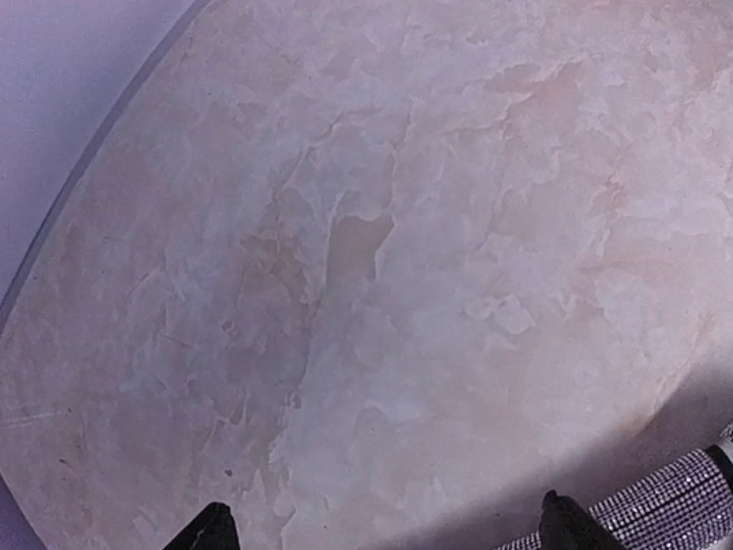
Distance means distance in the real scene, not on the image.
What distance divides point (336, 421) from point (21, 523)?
0.329 meters

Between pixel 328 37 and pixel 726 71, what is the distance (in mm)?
215

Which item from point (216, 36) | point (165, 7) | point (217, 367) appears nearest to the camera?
point (217, 367)

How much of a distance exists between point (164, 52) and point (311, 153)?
0.153m

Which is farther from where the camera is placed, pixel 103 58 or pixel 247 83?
pixel 103 58

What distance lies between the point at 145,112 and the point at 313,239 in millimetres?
153

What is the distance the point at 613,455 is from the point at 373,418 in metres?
0.112

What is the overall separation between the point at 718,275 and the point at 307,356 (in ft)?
0.648

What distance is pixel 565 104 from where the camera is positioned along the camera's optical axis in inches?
8.08

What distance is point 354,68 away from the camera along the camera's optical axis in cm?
23.8

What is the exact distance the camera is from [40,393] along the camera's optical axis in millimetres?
284

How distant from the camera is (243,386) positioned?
0.776ft

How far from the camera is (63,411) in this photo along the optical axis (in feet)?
0.903

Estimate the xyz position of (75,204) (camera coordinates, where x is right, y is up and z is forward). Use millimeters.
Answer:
(-200, 50, 288)

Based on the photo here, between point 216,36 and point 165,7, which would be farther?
point 165,7

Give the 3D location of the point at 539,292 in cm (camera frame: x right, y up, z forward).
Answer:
(7.5, -0.8, 20.1)

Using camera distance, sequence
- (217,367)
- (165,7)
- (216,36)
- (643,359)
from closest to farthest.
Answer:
(643,359)
(217,367)
(216,36)
(165,7)

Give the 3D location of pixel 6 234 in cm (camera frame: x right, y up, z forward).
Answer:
(-27.9, 3.3, 30.1)

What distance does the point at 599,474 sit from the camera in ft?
0.603

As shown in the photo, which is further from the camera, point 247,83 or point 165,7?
point 165,7

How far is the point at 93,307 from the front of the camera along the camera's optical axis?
0.273m

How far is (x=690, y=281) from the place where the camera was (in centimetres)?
18.1

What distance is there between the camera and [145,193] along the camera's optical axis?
0.269m
